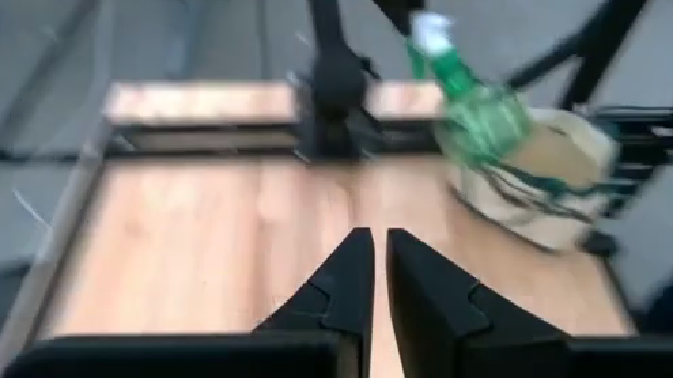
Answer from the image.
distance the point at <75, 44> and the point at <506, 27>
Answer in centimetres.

237.5 centimetres

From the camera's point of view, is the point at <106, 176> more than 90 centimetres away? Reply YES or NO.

NO

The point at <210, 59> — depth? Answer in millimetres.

2242 millimetres

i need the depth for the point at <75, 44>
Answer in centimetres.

230.5 centimetres

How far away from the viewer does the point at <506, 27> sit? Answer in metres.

2.487 metres

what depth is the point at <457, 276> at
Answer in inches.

3.0 inches

